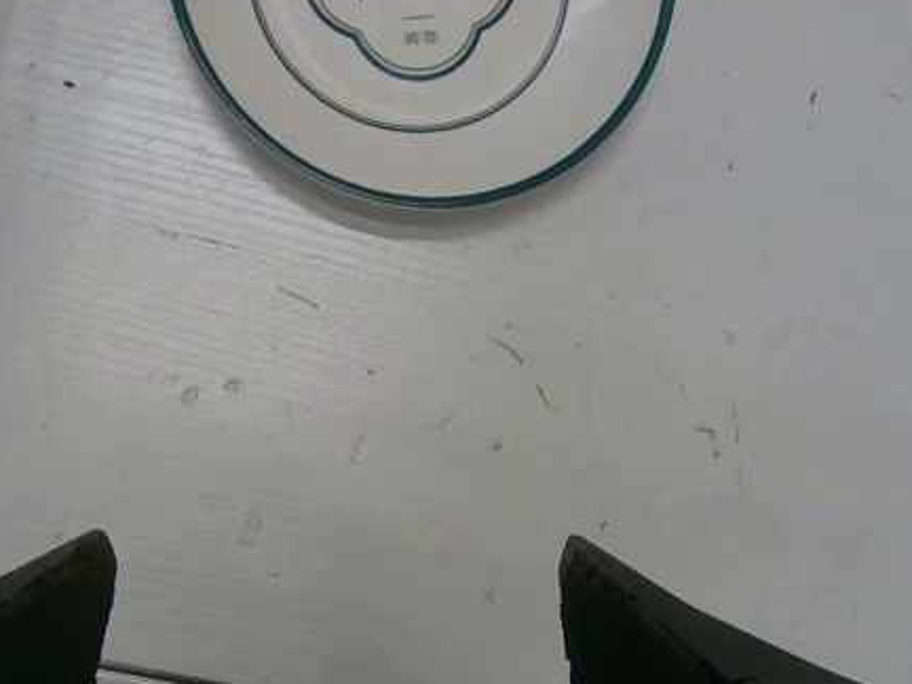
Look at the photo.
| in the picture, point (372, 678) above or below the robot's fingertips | below |
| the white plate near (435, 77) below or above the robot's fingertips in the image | above |
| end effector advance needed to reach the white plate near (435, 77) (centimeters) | 21.5 |
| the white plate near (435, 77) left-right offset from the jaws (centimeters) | right by 2.9 |
